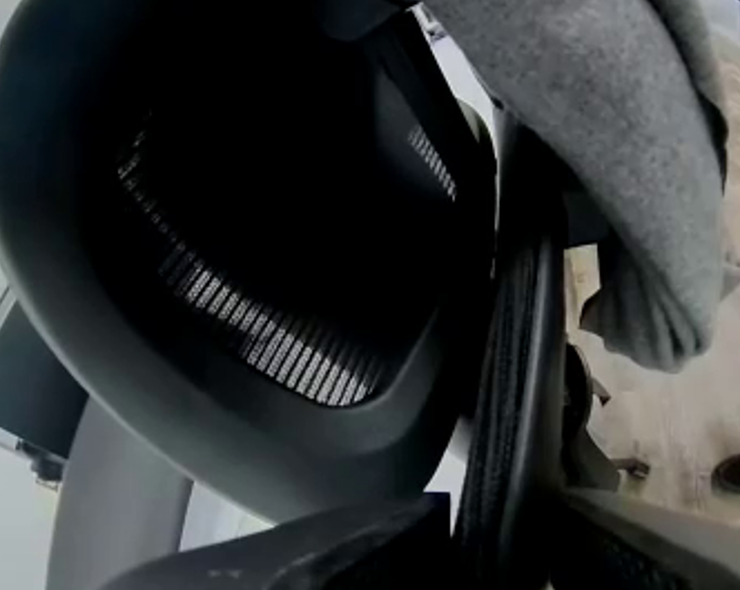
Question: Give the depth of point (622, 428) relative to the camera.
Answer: 81.1 cm

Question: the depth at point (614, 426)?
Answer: 83.5 cm

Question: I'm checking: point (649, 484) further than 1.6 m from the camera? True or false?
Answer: False

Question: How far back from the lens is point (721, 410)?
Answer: 61.1 cm

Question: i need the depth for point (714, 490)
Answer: 51.6 cm

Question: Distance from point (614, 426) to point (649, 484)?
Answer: 22.4 cm

